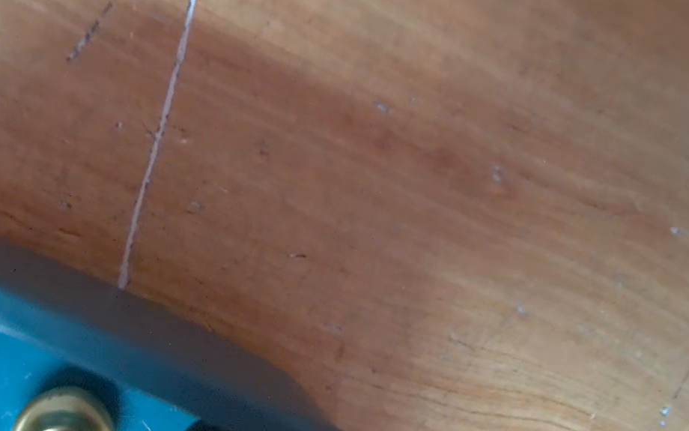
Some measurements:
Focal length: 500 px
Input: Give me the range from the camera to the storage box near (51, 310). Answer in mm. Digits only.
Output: 58
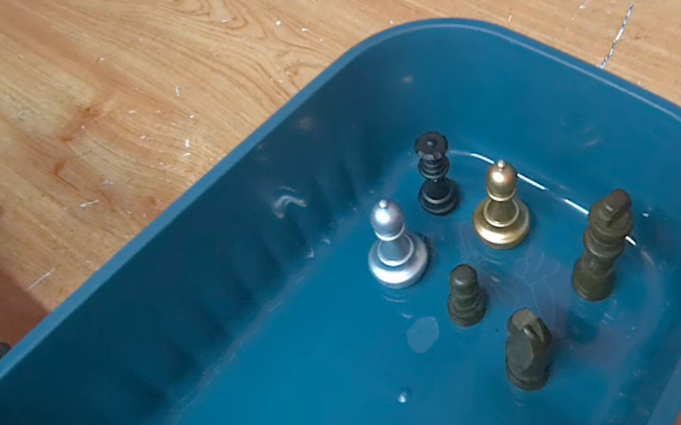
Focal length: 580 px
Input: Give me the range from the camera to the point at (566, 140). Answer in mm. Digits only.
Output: 231
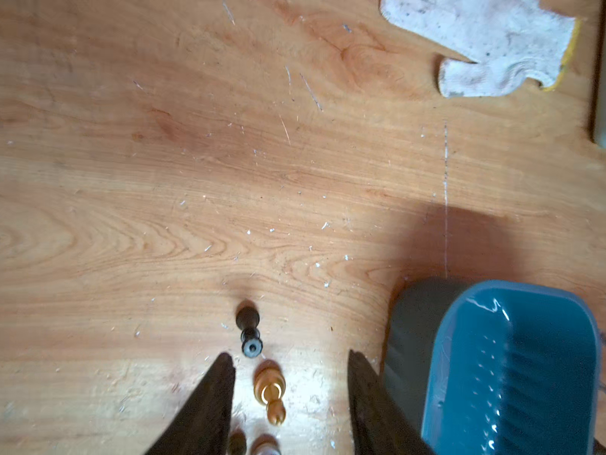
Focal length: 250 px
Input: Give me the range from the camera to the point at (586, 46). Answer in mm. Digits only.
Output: 305
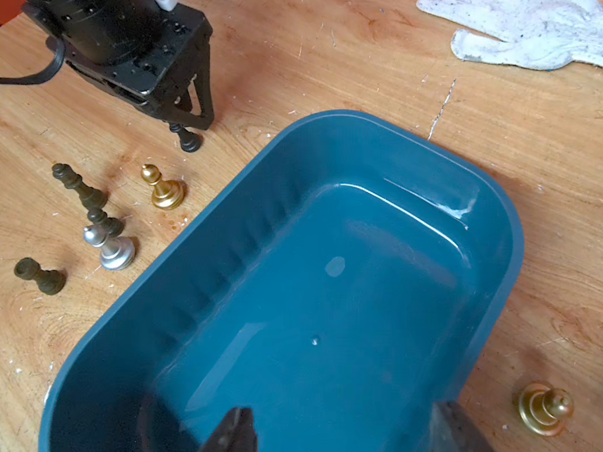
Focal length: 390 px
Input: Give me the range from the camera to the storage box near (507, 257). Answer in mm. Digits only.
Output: 194
